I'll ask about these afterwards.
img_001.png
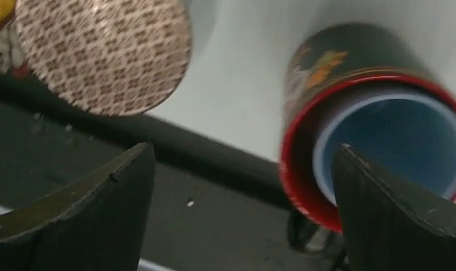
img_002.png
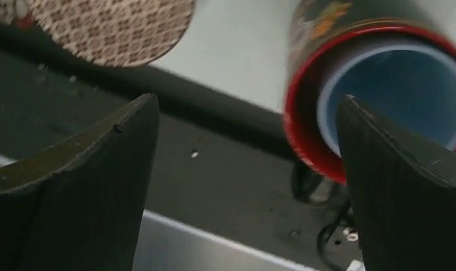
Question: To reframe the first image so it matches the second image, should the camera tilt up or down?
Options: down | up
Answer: down

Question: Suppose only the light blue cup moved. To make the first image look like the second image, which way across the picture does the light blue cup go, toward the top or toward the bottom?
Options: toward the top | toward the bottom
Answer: toward the top

